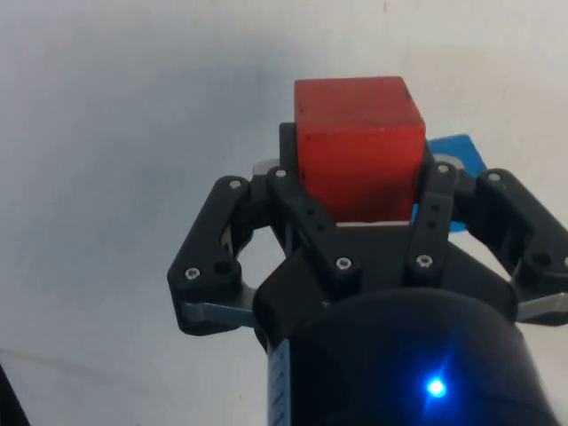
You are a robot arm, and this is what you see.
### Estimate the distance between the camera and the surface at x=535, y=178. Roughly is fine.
0.41m.

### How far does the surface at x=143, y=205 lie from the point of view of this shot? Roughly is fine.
0.42m.

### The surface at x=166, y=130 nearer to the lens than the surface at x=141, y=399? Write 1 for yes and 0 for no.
1

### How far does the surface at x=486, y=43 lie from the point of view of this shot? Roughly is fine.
0.34m.

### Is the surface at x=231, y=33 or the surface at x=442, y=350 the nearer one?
The surface at x=442, y=350.

